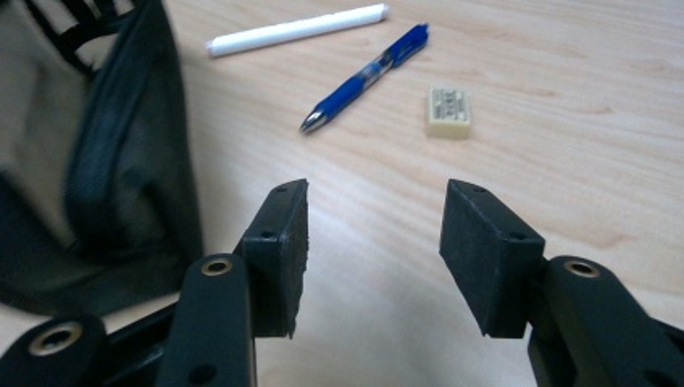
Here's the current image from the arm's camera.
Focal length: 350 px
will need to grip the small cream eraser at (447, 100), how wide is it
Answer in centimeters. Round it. ~2 centimeters.
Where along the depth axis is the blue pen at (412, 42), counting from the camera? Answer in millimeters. ~253 millimeters.
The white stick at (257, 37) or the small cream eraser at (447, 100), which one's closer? The small cream eraser.
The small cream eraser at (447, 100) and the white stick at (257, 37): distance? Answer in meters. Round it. ~0.15 meters.
